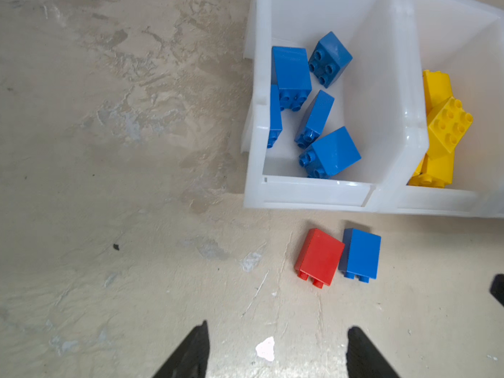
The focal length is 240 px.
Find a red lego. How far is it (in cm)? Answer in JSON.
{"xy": [320, 253], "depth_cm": 21.5}
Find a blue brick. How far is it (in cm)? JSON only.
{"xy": [330, 59], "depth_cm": 23.1}
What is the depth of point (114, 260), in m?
0.187
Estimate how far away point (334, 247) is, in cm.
21.9
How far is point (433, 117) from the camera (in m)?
0.228
